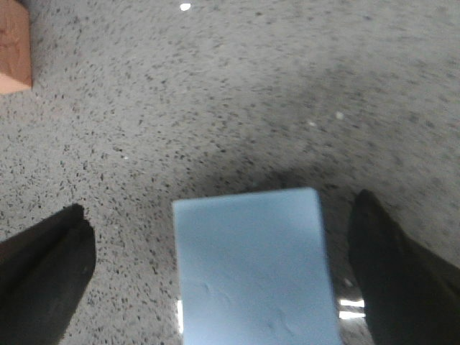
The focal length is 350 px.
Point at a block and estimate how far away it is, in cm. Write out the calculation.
Position in the image: (256, 287)
Opposite edges: (179, 280), (326, 266)
Size in the image = sqrt((326 - 179)**2 + (280 - 266)**2) = 148 px
Physical size ~ 5.8 cm
Depth = focal length * physical size / size in the image = 350 * 5.8 / 148 = 13.7 cm
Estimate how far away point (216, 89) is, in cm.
21.5
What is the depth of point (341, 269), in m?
0.184
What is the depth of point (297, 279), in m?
0.132
